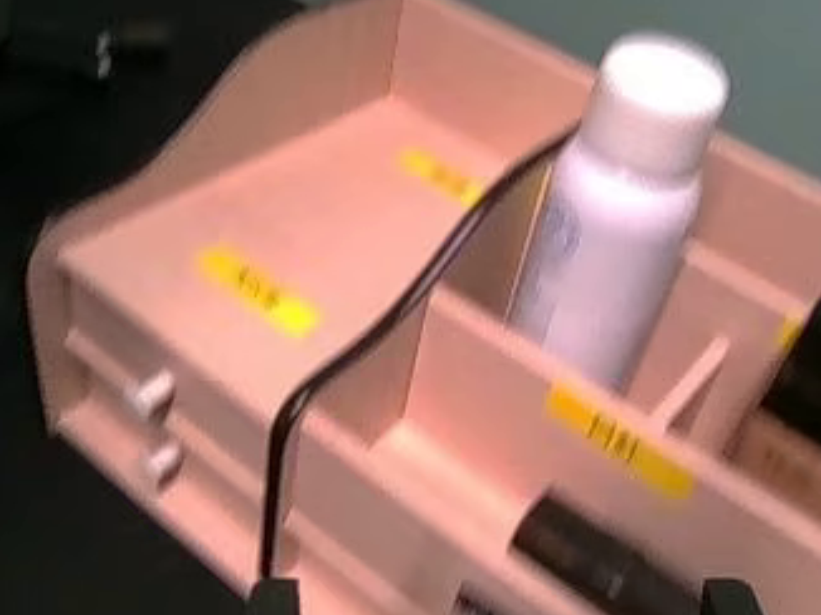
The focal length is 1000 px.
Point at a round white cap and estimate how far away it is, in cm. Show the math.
Position in the image: (658, 97)
Edges: (596, 83), (716, 123)
Span in the image = √((716 − 596)² + (123 − 83)²) = 126 px
Actual span ≈ 3.3 cm
Depth = focal length × actual span / span in the image = 1000 × 3.3 / 126 = 26.2 cm
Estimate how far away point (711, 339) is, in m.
0.327
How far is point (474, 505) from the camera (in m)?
0.329
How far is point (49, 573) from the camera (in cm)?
32.9
